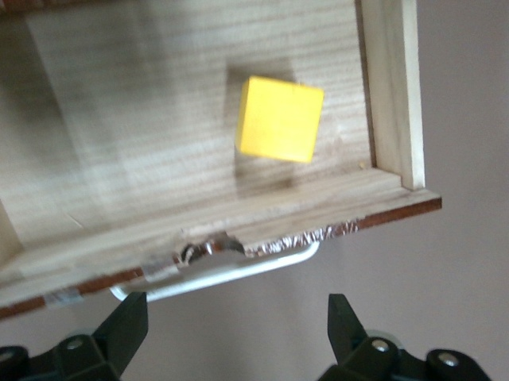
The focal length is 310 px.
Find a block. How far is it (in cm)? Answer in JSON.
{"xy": [280, 119], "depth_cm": 20.0}
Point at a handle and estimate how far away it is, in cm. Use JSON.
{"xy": [230, 267], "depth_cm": 24.3}
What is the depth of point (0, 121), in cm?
22.1
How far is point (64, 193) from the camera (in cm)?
23.9
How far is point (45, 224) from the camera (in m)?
0.243
